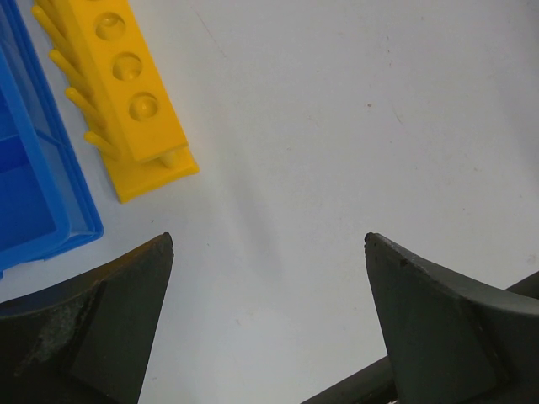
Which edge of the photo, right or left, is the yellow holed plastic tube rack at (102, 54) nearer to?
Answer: left
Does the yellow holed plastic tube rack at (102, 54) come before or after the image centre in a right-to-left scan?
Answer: after
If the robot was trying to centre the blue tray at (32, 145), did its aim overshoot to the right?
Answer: yes
